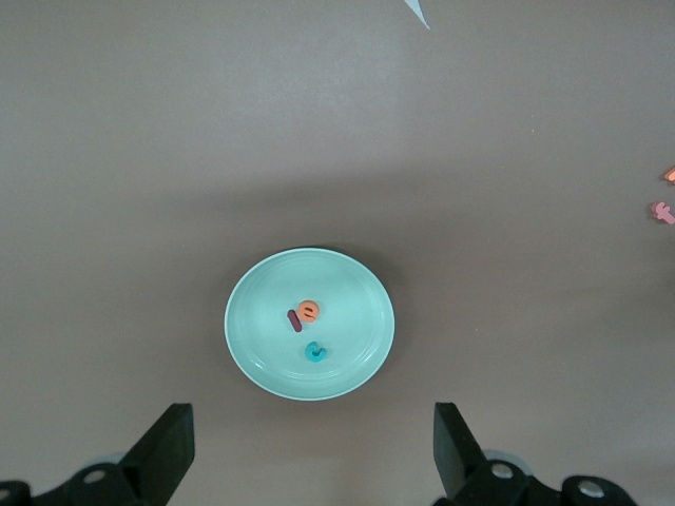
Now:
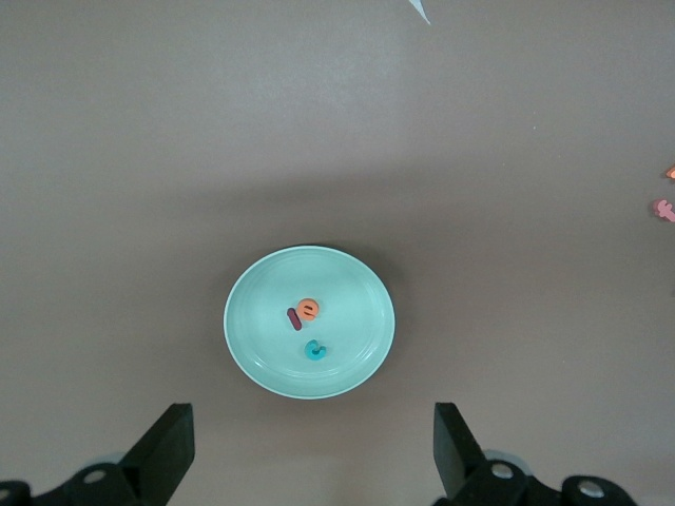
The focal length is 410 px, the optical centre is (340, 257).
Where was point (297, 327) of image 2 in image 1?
[298, 329]
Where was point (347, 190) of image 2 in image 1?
[347, 192]
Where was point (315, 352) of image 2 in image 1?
[316, 354]
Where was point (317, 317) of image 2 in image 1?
[318, 319]
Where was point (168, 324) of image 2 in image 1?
[169, 325]
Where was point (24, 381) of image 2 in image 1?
[26, 382]
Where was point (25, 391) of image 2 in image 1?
[27, 392]
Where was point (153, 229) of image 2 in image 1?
[154, 231]
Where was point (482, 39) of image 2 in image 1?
[481, 43]
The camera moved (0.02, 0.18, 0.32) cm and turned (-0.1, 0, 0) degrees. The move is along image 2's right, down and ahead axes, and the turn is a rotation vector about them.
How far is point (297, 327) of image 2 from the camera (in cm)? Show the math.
Same point in image 1: (298, 329)
Lens distortion: small
Corrected for the turn = (298, 329) rotated by (0.1, 0, 0) degrees = (298, 328)
Disparity in x = 298 - 297 = 1 px, too small to triangulate
Depth by eye ~ 48.7 cm
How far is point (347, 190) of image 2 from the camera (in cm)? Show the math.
Same point in image 1: (347, 192)
Lens distortion: small
Corrected for the turn = (347, 192) rotated by (0.1, 0, 0) degrees = (347, 191)
Disparity in y = 191 - 190 = 1 px, too small to triangulate
Depth by eye ~ 45.4 cm
